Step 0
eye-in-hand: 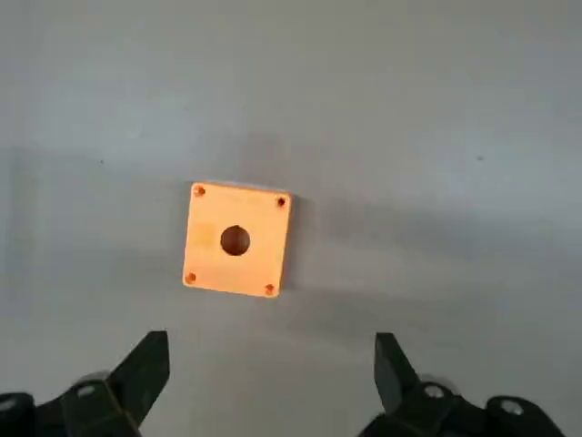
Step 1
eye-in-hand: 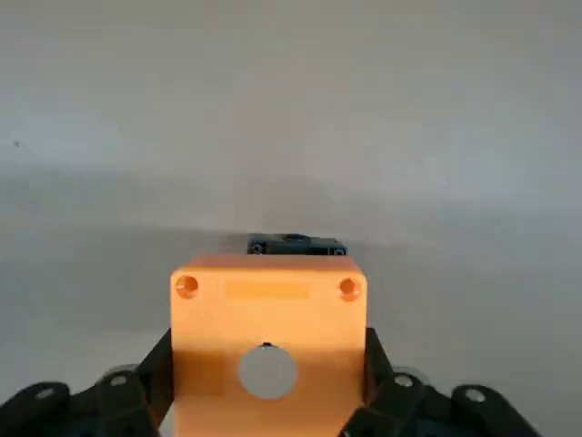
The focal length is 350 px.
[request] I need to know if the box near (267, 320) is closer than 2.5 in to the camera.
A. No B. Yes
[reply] A
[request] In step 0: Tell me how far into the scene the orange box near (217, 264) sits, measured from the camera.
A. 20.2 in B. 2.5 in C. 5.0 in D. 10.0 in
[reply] D
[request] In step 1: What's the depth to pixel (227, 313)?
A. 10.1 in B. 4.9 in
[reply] B
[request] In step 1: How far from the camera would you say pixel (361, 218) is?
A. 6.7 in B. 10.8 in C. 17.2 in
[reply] B
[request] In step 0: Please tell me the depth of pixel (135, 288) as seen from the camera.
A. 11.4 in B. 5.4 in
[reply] A
